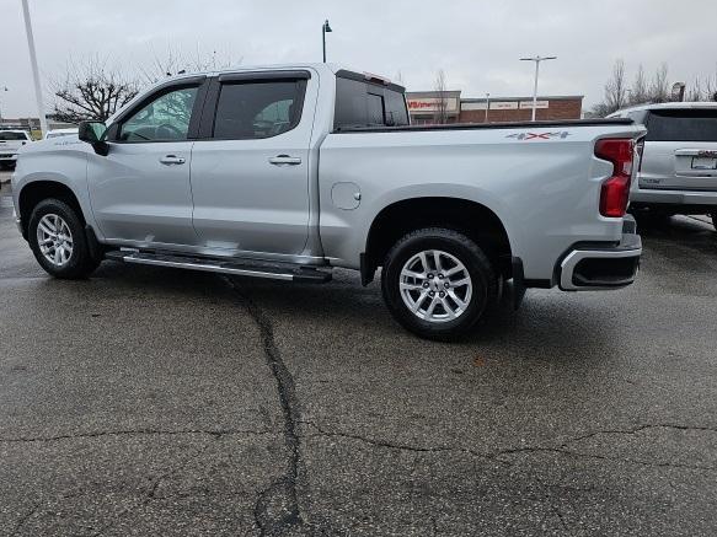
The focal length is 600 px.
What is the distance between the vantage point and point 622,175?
152 inches

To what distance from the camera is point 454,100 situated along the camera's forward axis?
5633 cm

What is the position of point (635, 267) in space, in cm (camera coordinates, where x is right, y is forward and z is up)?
(191, 412, 1)

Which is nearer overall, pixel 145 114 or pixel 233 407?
pixel 233 407

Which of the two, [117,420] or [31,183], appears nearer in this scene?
[117,420]

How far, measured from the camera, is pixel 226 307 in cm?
541

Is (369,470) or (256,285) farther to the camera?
(256,285)

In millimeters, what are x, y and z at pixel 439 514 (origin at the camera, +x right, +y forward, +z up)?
(340, 2516, -1028)

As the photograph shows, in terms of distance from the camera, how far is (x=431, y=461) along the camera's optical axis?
2.91 meters

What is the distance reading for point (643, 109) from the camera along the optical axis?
804cm

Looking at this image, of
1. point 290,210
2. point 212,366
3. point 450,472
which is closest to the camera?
point 450,472

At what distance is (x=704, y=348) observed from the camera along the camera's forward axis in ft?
14.6

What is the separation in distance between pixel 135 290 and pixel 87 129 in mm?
1576

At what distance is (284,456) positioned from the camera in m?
2.96

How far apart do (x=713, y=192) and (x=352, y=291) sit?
5058 mm

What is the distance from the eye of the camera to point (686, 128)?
7.83 meters

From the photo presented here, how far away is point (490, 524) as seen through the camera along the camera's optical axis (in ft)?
8.05

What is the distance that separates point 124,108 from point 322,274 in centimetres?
261

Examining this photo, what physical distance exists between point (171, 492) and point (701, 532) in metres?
2.22

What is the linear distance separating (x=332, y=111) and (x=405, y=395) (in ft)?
7.79

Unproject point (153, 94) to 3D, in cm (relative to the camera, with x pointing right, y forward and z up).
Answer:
(-188, 556, 160)

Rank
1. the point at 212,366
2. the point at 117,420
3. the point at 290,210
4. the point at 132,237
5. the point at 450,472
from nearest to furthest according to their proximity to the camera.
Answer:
the point at 450,472 < the point at 117,420 < the point at 212,366 < the point at 290,210 < the point at 132,237

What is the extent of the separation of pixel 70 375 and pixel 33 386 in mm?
223
